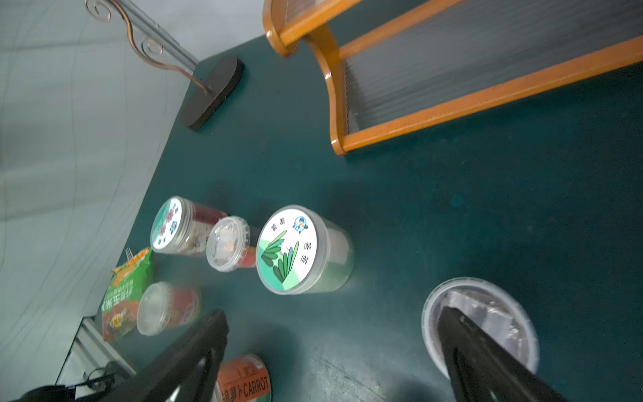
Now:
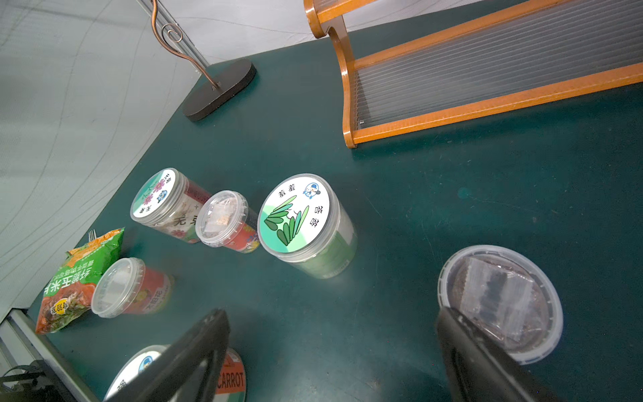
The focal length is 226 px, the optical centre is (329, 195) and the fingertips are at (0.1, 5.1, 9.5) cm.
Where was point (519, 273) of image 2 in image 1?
[499, 308]
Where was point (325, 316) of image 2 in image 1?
[331, 327]
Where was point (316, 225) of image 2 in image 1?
[306, 263]
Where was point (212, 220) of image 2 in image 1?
[220, 246]
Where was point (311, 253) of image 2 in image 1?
[306, 287]
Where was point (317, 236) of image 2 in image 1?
[308, 273]
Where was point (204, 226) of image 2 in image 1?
[214, 252]
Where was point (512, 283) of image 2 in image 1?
[492, 318]
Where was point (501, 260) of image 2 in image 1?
[482, 295]
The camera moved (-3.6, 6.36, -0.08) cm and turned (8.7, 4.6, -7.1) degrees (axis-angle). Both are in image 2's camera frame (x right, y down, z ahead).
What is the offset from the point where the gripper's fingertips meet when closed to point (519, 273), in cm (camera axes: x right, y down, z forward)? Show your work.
Match in image 1: (499, 308)
Lens distortion: small
With the camera's turn undone = (499, 308) rotated by (-8.7, -4.6, 7.1) degrees = (469, 368)
Disparity in y = 368 - 273 = 95 px
Pixels from centre = 368 - 195 = 173 px
Depth = (focal length · move down - pixels from centre · move ahead) / disparity = (226 · 6.36 - 173 · (-0.08)) / 95 = (1437.36 - (-13.84)) / 95 = 1451.2 / 95 = 15.3 cm
Right of the camera ≈ 12.9 cm
Down from the camera ≈ 5.0 cm
Offset = (right, down, depth) - fingertips = (12.9, 5.0, 15.3) - (0.1, 5.1, 9.5) = (12.8, -0.1, 5.8) cm
Is that point where the fingertips would close? no
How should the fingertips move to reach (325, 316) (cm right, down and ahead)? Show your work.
Match in image 1: (331, 327)
Lens distortion: small
With the camera's turn undone = (331, 327) rotated by (-8.7, -4.6, 7.1) degrees = (291, 377)
Disparity in y = 377 - 316 = 61 px
Pixels from centre = 377 - 195 = 182 px
Depth = (focal length · move down - pixels from centre · move ahead) / disparity = (226 · 6.36 - 182 · (-0.08)) / 61 = (1437.36 - (-14.56)) / 61 = 1451.92 / 61 = 23.8 cm
Right of the camera ≈ -0.4 cm
Down from the camera ≈ 12.0 cm
Offset = (right, down, depth) - fingertips = (-0.4, 12.0, 23.8) - (0.1, 5.1, 9.5) = (-0.5, 6.9, 14.3) cm
Is that point where the fingertips would close? no
